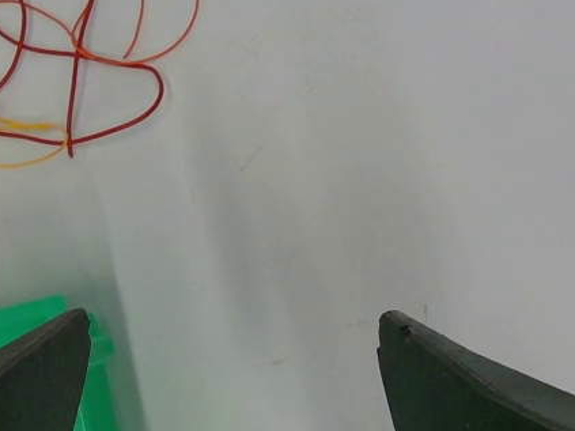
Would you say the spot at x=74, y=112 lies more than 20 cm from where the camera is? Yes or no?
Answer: Yes
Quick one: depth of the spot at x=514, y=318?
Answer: 36 cm
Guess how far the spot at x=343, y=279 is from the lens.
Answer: 36 cm
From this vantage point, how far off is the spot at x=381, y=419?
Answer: 34 cm
